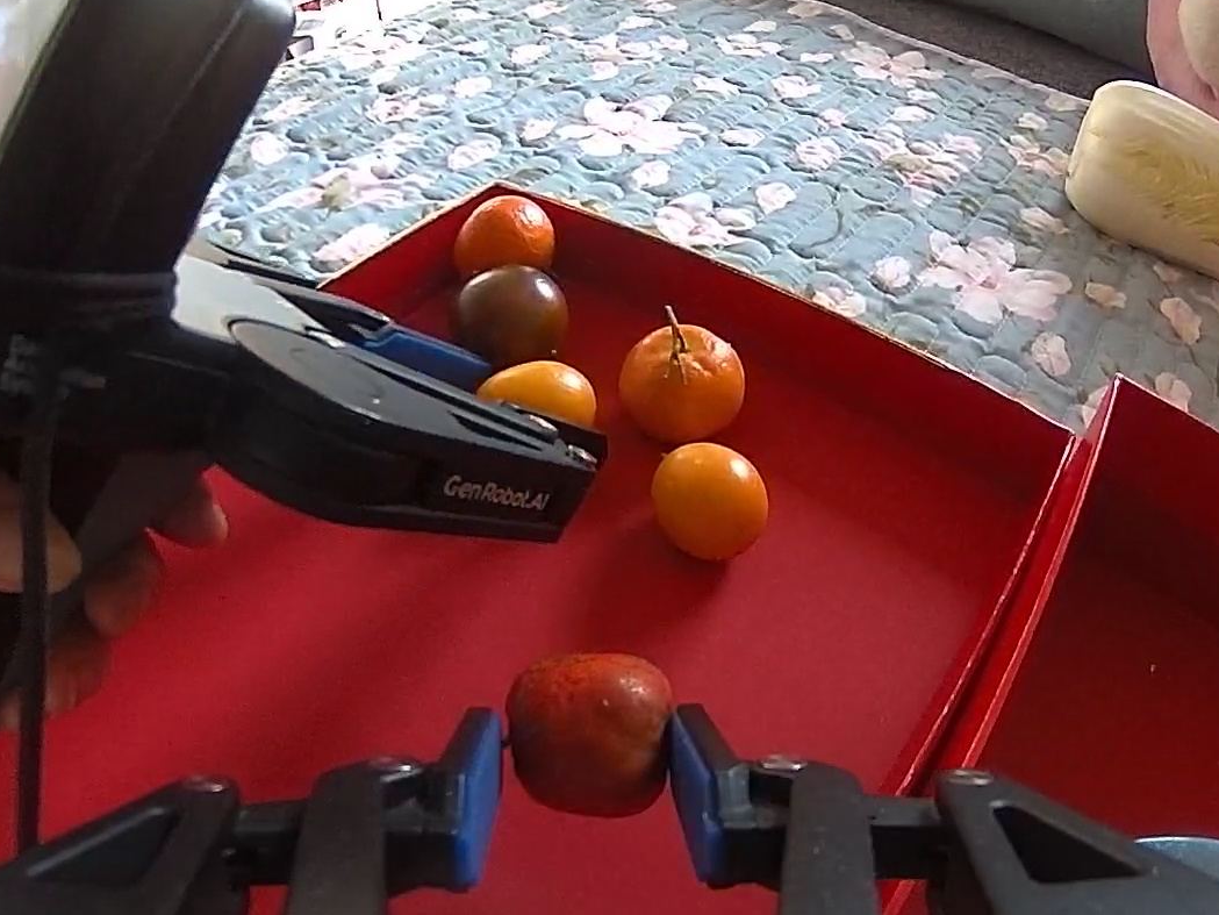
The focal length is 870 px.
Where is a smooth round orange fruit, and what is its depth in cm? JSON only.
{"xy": [704, 491], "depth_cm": 23.6}
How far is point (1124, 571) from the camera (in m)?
0.23
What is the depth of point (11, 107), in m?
0.09
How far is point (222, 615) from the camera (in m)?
0.24
